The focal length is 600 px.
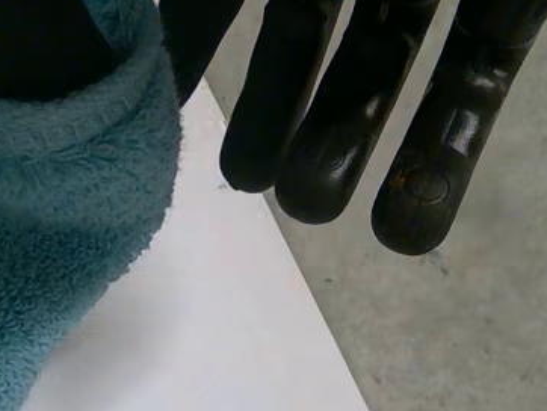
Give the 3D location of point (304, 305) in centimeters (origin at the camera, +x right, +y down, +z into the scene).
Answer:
(2.5, 8.2, 48.6)

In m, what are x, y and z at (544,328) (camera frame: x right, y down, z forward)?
(0.217, 0.099, 0.489)

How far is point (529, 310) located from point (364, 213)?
15.2cm

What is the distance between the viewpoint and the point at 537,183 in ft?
1.58

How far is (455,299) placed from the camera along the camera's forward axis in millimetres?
504

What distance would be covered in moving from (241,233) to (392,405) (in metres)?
0.22

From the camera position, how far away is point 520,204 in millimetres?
486

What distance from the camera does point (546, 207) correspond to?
18.95 inches

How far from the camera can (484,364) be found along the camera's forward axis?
1.649 ft

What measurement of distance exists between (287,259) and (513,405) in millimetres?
222

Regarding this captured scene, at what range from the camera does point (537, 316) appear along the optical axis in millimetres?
490

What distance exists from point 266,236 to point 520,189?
0.20 m

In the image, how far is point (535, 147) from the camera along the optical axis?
0.48 m

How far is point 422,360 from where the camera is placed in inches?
20.26

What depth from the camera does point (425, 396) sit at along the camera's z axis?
0.52 m

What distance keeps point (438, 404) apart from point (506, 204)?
0.585 feet

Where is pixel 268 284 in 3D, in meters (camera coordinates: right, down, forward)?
(-0.004, 0.058, 0.436)
